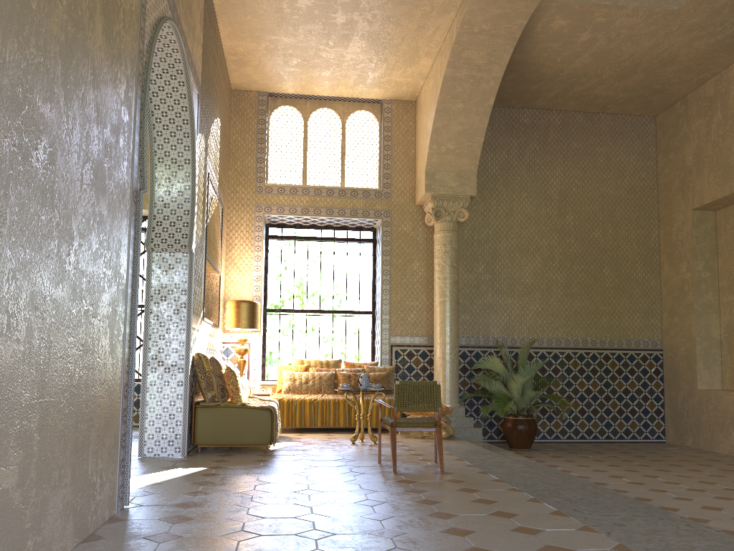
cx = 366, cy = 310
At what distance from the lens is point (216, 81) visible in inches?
482

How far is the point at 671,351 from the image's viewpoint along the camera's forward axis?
15.6m

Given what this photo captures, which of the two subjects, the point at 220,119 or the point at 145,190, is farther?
the point at 220,119

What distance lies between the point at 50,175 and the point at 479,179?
42.2 feet

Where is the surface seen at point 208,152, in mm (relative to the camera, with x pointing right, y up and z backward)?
(-2853, 2859, -11457)

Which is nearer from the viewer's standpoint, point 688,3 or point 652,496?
point 652,496

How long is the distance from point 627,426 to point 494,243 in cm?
556

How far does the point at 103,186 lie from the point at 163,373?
16.0 ft

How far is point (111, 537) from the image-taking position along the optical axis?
5.05 meters

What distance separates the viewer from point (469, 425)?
552 inches

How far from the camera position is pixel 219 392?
10.2m

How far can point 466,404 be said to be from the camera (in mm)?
15206

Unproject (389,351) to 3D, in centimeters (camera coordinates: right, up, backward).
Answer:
(54, -97, -1509)

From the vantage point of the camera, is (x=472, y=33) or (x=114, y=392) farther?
(x=472, y=33)

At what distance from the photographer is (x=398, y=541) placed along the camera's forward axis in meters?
5.01

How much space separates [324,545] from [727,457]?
11.5 meters

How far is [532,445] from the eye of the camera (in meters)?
14.9

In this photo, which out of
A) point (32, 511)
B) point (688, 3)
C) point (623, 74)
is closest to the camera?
point (32, 511)

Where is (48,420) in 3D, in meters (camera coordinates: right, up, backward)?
(-2.08, -0.72, -4.14)

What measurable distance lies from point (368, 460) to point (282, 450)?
175cm

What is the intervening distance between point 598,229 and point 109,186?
43.9 feet

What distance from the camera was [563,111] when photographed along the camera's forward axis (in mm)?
16188

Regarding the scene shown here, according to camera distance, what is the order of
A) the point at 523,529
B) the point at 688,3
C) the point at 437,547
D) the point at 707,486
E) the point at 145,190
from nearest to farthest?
the point at 437,547, the point at 523,529, the point at 145,190, the point at 707,486, the point at 688,3
